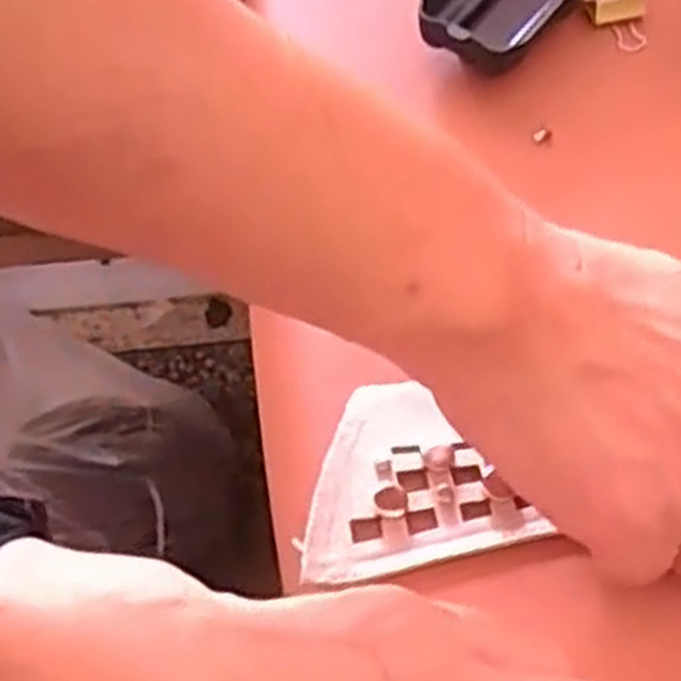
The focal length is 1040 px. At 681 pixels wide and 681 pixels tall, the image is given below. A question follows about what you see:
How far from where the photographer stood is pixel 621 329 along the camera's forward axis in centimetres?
28.8

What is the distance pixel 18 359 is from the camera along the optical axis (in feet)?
3.63

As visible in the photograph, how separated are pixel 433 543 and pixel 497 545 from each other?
0.02 m

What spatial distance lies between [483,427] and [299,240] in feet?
0.27

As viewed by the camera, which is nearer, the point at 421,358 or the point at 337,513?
the point at 421,358

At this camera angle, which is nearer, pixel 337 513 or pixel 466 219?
pixel 466 219

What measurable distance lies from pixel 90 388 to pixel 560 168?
76.0 centimetres

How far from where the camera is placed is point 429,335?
0.880 ft

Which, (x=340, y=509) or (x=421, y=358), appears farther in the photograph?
(x=340, y=509)

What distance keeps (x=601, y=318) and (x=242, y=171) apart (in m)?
0.11

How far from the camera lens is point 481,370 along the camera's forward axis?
277 mm

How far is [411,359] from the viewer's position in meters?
0.27

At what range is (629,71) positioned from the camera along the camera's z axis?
1.507 feet

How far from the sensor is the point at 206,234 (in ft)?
0.77

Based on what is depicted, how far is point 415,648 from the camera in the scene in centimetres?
25.8

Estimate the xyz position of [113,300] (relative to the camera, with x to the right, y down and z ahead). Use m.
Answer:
(-0.283, -0.051, 1.331)

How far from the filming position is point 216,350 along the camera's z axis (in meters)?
1.30

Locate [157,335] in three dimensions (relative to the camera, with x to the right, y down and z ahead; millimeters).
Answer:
(-227, -8, 1325)

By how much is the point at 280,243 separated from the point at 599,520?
0.398 ft

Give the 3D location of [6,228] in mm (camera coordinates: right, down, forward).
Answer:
(-364, -123, 1165)

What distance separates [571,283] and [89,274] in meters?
1.08
